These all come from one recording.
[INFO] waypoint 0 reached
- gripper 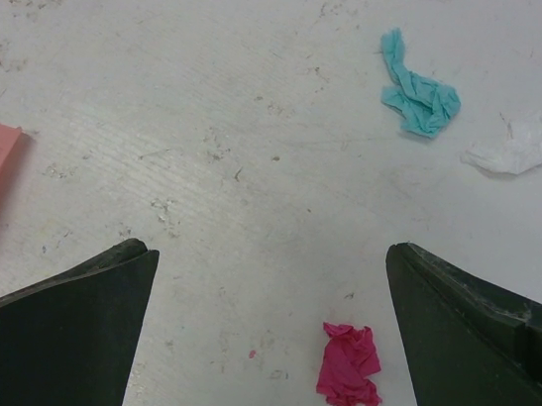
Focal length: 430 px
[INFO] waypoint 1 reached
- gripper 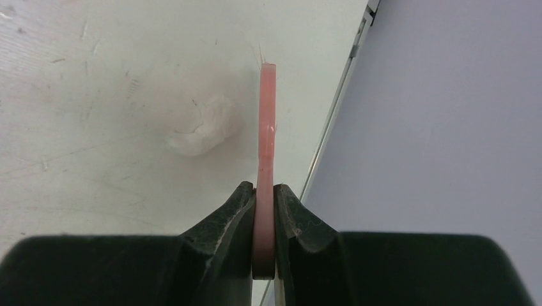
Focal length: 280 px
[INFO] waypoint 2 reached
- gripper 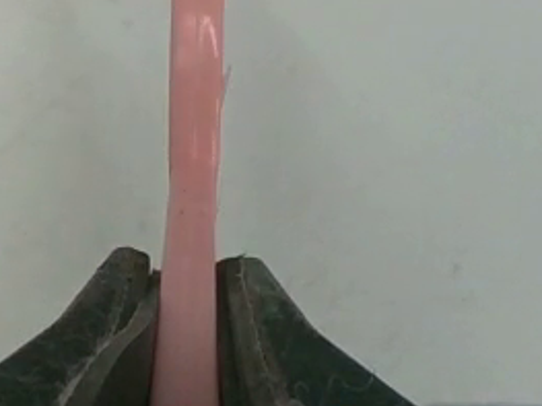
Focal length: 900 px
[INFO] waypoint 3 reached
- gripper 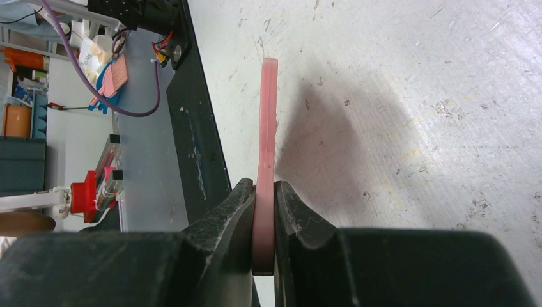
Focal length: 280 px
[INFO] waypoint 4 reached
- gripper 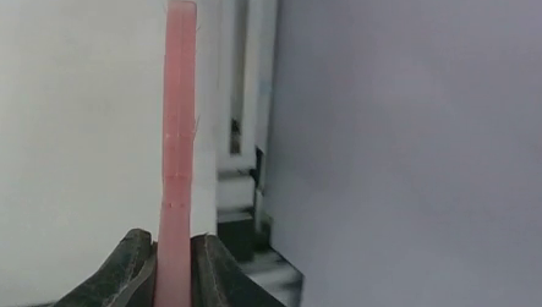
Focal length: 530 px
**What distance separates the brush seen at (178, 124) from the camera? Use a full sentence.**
Relative to the camera, the brush seen at (178, 124) sits at a depth of 15.6cm.

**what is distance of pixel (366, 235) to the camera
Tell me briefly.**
Along the camera's viewing axis, pixel (366, 235) is 30.5cm out.

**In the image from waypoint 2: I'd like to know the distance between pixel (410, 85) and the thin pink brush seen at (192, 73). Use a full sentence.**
The segment joining pixel (410, 85) and the thin pink brush seen at (192, 73) has a length of 33.3cm.

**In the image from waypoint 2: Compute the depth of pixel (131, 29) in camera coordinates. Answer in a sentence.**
The distance from the camera to pixel (131, 29) comes out to 40.7cm.

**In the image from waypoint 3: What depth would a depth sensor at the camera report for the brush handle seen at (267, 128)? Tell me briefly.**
The brush handle seen at (267, 128) sits 15.9cm from the camera.

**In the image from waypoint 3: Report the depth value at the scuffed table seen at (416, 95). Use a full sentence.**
From the lens, the scuffed table seen at (416, 95) is about 19.2cm away.

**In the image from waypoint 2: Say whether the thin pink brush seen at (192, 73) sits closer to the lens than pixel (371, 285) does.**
Yes

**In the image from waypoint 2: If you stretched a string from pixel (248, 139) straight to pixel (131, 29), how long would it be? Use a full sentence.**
The direct distance between pixel (248, 139) and pixel (131, 29) works out to 7.7cm.

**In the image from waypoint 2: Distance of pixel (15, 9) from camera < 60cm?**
Yes

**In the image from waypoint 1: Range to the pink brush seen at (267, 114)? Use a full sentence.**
The pink brush seen at (267, 114) appears at a camera distance of 16.3cm.

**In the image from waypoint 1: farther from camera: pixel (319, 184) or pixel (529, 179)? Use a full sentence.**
Of pixel (319, 184) and pixel (529, 179), the more remote from the camera is pixel (319, 184).

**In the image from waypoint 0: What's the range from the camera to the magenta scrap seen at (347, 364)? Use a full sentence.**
The camera sees the magenta scrap seen at (347, 364) at a depth of 26.5cm.

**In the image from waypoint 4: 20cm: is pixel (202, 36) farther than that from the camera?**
Yes

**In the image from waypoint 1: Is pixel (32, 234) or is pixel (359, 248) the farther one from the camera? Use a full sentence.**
Of pixel (32, 234) and pixel (359, 248), the one farther from the camera is pixel (32, 234).

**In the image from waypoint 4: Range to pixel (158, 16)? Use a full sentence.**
From where the picture was taken, pixel (158, 16) is about 29.7cm away.

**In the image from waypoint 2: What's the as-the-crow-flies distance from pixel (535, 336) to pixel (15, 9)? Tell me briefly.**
The 3D distance between pixel (535, 336) and pixel (15, 9) comes to 32.5cm.

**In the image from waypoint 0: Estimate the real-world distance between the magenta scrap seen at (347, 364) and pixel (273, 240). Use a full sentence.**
Going straight from the magenta scrap seen at (347, 364) to pixel (273, 240) covers 9.1cm.

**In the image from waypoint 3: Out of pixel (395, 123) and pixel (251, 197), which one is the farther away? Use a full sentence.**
Given pixel (395, 123) and pixel (251, 197), the farther one from the lens is pixel (395, 123).

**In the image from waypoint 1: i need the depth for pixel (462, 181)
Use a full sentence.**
Relative to the camera, pixel (462, 181) sits at a depth of 28.2cm.

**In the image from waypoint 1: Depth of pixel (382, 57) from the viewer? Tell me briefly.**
Pixel (382, 57) is at a depth of 39.3cm.

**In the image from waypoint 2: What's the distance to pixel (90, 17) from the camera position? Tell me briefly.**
Pixel (90, 17) is at a depth of 39.9cm.

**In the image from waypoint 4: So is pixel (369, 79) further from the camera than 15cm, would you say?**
Yes

